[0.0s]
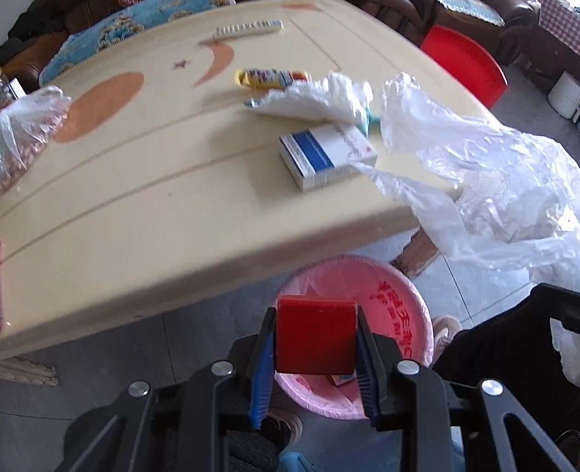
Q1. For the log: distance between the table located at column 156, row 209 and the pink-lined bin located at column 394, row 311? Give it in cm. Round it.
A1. 44

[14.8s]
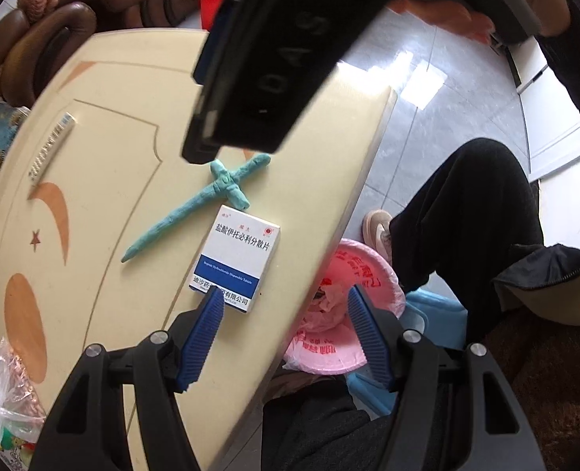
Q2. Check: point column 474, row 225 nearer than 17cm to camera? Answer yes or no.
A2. no

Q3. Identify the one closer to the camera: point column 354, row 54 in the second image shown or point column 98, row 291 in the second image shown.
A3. point column 98, row 291 in the second image shown

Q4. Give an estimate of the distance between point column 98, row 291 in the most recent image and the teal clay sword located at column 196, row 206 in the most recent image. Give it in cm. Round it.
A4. 17

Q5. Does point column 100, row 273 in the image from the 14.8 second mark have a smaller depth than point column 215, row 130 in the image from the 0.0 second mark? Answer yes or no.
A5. yes

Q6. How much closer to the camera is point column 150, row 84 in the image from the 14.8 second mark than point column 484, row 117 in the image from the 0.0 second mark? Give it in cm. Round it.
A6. 6

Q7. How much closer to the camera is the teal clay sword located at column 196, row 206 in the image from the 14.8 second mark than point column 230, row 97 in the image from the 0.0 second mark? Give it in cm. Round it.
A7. 12

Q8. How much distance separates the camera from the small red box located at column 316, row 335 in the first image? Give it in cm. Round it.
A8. 10

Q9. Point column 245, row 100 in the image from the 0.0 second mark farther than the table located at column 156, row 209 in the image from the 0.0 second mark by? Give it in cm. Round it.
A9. 8

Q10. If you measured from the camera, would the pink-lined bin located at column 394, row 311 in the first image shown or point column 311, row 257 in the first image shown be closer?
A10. point column 311, row 257 in the first image shown

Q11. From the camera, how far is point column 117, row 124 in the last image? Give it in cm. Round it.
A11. 27

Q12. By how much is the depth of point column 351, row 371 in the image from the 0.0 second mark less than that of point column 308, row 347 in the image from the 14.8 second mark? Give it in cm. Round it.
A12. 40

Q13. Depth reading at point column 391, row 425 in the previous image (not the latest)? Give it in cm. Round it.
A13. 6

